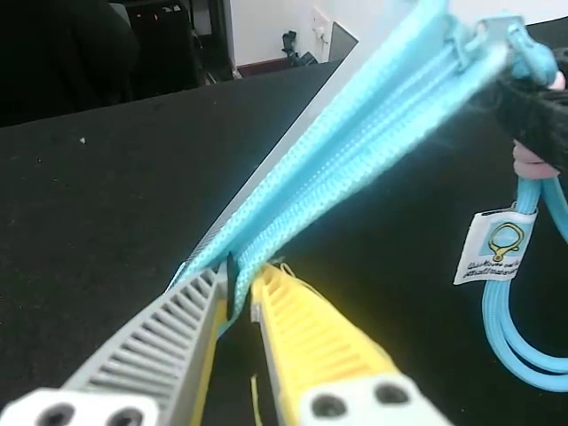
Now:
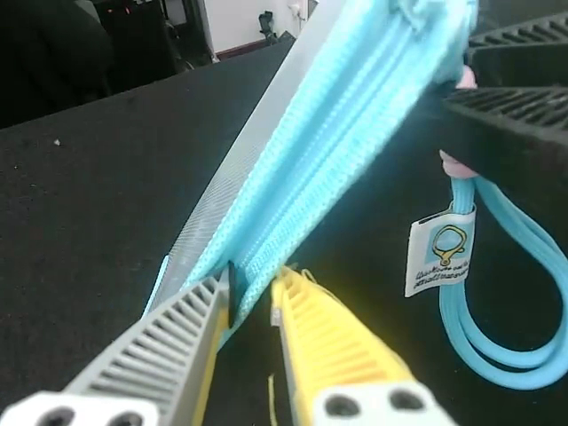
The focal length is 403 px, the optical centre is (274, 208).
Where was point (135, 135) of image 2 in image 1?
[159, 141]
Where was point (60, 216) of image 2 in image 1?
[80, 213]
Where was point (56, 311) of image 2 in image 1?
[67, 308]
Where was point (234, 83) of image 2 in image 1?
[260, 100]
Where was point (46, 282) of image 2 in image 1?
[60, 277]
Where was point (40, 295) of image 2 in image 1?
[53, 290]
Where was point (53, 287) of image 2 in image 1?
[67, 283]
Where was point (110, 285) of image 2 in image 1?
[123, 286]
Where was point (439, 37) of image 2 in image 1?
moved
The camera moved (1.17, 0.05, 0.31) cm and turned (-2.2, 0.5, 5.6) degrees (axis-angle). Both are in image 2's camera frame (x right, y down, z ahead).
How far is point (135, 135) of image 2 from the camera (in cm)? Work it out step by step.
Same point in image 1: (159, 141)
Lens distortion: small
With the camera's turn undone = (159, 141) rotated by (2.2, -0.5, -5.6) degrees = (148, 137)
Shift in x = 148 - 135 = 13 px
Pixels from centre = 148 - 274 = -126 px
Depth = (focal length * move right - pixels from centre * move ahead) / shift = (403 * 1.17 - (-126) * 0.31) / 13 = (471.51 - (-39.06)) / 13 = 510.57 / 13 = 39.3 cm
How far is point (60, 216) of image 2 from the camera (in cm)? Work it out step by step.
Same point in image 1: (80, 213)
Lens distortion: small
With the camera's turn undone = (80, 213) rotated by (2.2, -0.5, -5.6) degrees = (76, 217)
Shift in x = 76 - 60 = 16 px
Pixels from centre = 76 - 274 = -198 px
Depth = (focal length * move right - pixels from centre * move ahead) / shift = (403 * 1.17 - (-198) * 0.31) / 16 = (471.51 - (-61.38)) / 16 = 532.89 / 16 = 33.3 cm
